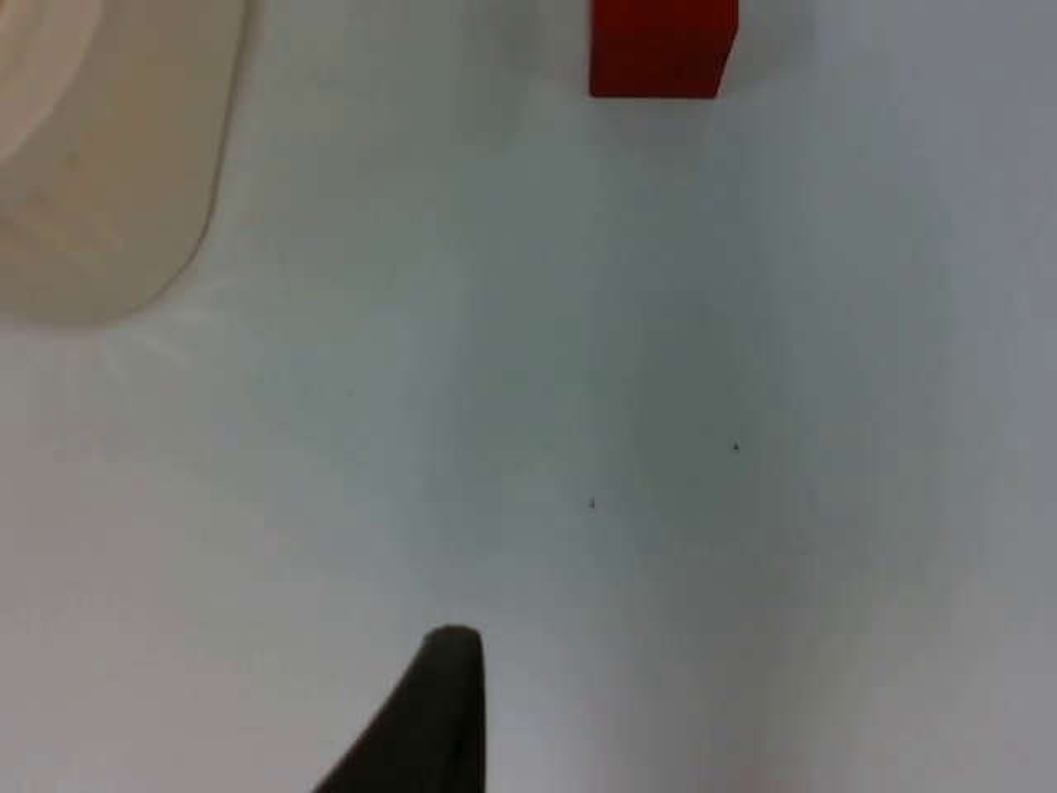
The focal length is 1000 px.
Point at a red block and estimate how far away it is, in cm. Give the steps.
Pixel: (654, 48)
Edge pixels: (592, 47), (731, 49)
Size in pixels = √((731 - 592)² + (49 - 47)²) = 139 px
Actual size ≈ 4.9 cm
Distance = focal length · actual size / size in pixels = 1000 · 4.9 / 139 = 35.3 cm
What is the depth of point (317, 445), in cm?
37.6
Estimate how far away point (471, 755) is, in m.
0.096
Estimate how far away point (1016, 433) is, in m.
0.368
